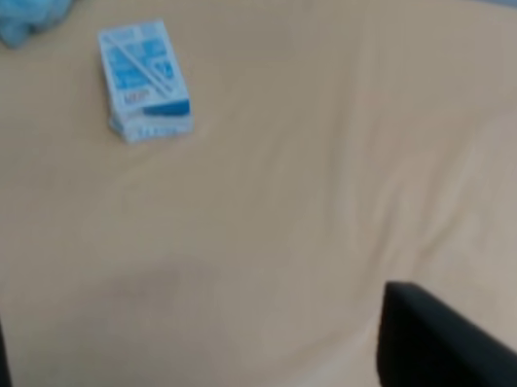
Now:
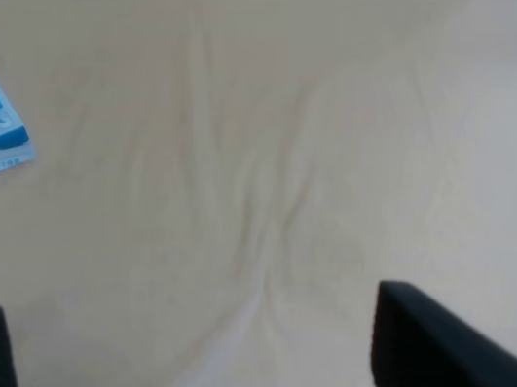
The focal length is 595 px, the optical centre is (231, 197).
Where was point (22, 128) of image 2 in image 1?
[186, 100]
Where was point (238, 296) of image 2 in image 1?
[356, 314]
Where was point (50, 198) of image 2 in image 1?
[196, 172]
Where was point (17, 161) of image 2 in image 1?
[174, 130]
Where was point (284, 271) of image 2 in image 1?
hidden
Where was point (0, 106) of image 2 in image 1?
[171, 75]
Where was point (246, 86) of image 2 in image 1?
[413, 102]
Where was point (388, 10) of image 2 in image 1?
out of view
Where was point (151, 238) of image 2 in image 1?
[282, 234]
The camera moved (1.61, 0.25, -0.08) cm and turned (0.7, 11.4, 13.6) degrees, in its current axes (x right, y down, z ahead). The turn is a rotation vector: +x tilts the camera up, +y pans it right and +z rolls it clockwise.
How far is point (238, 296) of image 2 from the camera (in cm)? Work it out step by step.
Match in image 1: (356, 314)
Lens distortion: small
Corrected for the turn = (356, 314) rotated by (-0.7, -11.4, -13.6) degrees = (261, 300)
Parallax in x = 261 − 238 = 23 px
Pixels from centre = 261 − 231 = 30 px
Depth = (focal length × move right − pixels from centre × move ahead) / parallax = (595 × 1.61 − 30 × (-0.08)) / 23 = (957.95 − (-2.4)) / 23 = 960.35 / 23 = 41.8 cm
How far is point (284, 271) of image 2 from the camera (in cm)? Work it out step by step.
Match in image 1: hidden, so can't triangulate
Depth ≈ 42.6 cm
